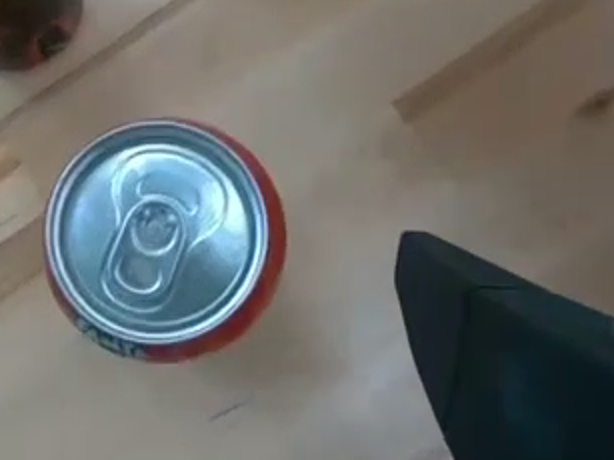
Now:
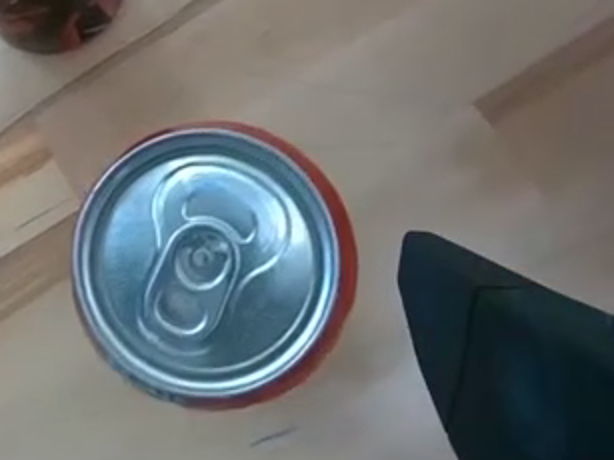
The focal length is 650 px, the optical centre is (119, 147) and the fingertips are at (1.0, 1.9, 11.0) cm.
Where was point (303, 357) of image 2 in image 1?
[241, 306]
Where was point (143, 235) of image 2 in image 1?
[104, 211]
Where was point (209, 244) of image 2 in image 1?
[161, 217]
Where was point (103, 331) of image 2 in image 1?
[73, 295]
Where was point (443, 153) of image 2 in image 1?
[368, 147]
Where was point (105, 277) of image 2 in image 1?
[73, 249]
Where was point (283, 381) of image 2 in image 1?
[226, 328]
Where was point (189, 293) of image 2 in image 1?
[144, 258]
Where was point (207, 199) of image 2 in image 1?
[157, 179]
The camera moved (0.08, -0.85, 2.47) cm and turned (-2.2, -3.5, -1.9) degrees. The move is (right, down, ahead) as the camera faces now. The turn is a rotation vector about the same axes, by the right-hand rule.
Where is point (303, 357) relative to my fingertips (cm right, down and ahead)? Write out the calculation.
Match in image 1: (241, 306)
Lens distortion: small
Corrected for the turn = (241, 306) rotated by (2.2, 3.5, 1.9) degrees = (276, 286)
Shift in y = 286 − 357 = -71 px
Pixels from centre = 286 − 147 = 139 px
Depth = (focal length × move down − pixels from centre × move ahead) / shift = (650 × (-0.85) − 139 × 2.47) / (-71) = (-552.5 − 343.33) / (-71) = -895.83 / (-71) = 12.6 cm
Right of the camera = (x − centre x) × depth / focal length = (303 − 119) × 12.6 / 650 = 3.6 cm
Down from the camera = (y − centre y) × depth / focal length = (357 − 147) × 12.6 / 650 = 4.1 cm
Offset = (right, down, depth) − fingertips = (3.6, 4.1, 12.6) − (1.0, 1.9, 11.0) = (2.6, 2.2, 1.6) cm
Is that point where the fingertips would close? no
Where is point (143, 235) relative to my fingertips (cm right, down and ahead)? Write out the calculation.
Match in image 1: (104, 211)
Lens distortion: small
Corrected for the turn = (104, 211) rotated by (2.2, 3.5, 1.9) degrees = (142, 186)
Shift in y = 186 − 235 = -49 px
Pixels from centre = 186 − 147 = 39 px
Depth = (focal length × move down − pixels from centre × move ahead) / shift = (650 × (-0.85) − 39 × 2.47) / (-49) = (-552.5 − 96.33) / (-49) = -648.83 / (-49) = 13.2 cm
Right of the camera = (x − centre x) × depth / focal length = (143 − 119) × 13.2 / 650 = 0.5 cm
Down from the camera = (y − centre y) × depth / focal length = (235 − 147) × 13.2 / 650 = 1.8 cm
Offset = (right, down, depth) − fingertips = (0.5, 1.8, 13.2) − (1.0, 1.9, 11.0) = (-0.5, -0.1, 2.2) cm
Is that point where the fingertips would close? no
